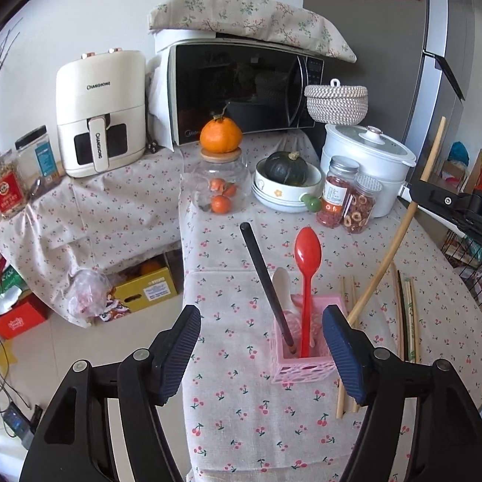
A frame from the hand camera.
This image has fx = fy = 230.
Query: For my lab report, what is the width of the green squash? I need it in cm.
Result: 9.5
Query: Is it the white pot or the pink lattice holder that's closer to the camera?
Result: pink lattice holder
Query: When you look at this picture and think about how far things are from the camera, which would you say is nearer, the microwave or the air fryer?
Result: air fryer
Query: Now determine: the red spoon or the green squash, which is farther from the camera?
Result: green squash
Query: How distant is the air fryer at (101, 115) from the red spoon at (306, 267)? I need it in cm.
Result: 50.5
